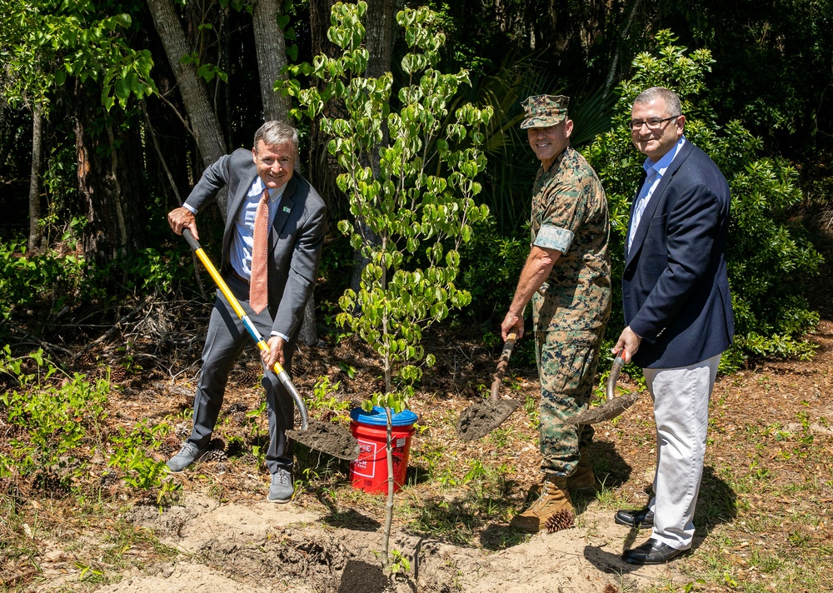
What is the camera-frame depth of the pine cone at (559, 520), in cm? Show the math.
Edges: (545, 525), (574, 516)
Physical size parallel to the image plane ~ 15.7 cm
Size in the image = sqrt((574 - 545)**2 + (525 - 516)**2) = 30 px
Focal length ~ 780 px
Distance = focal length * physical size / size in the image = 780 * 15.7 / 30 = 408.2 cm
